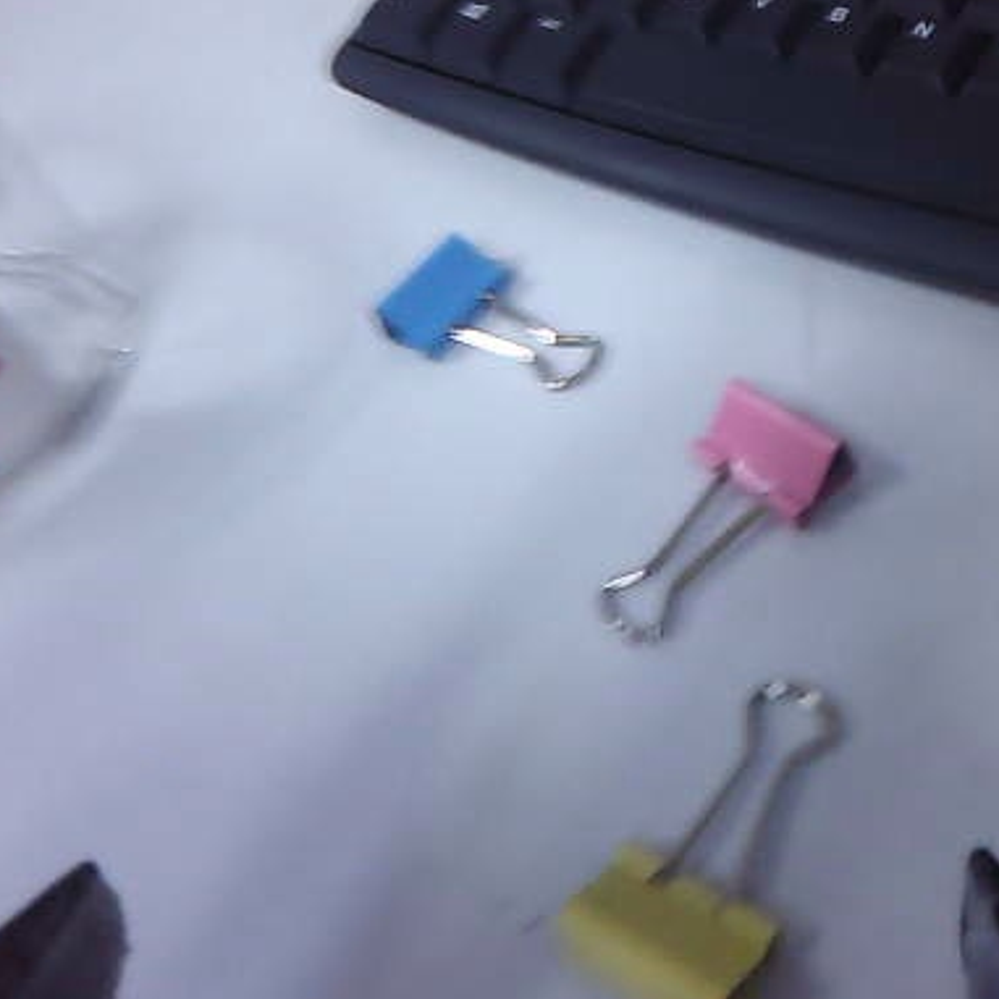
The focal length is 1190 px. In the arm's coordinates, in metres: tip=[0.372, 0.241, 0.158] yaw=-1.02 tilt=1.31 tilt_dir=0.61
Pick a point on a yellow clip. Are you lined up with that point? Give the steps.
Yellow clip: pixel (675, 942)
Spot straight below the gripper: below the picture
Error right in the picture ≈ -0.004 m
Error up in the picture ≈ 0.018 m
Picture right, in the arm's axes = (cos(yaw), sin(yaw)) = (cos(-1.02), sin(-1.02)) = (0.523, -0.852)
Picture up, in the arm's axes = (-sin(yaw), cos(yaw)) = (0.852, 0.523)
Move = error right × picture right + error up × picture up = -0.004 × (0.523, -0.852) + 0.018 × (0.852, 0.523) = (0.013, 0.013) m
New position = tip + move = (0.372, 0.241) + (0.013, 0.013) = (0.385, 0.254) m
Length of the move = √(0.013² + 0.013²) = 0.018 m
Lined up (within 0.02 m)? 0.018 < 0.02, so yes
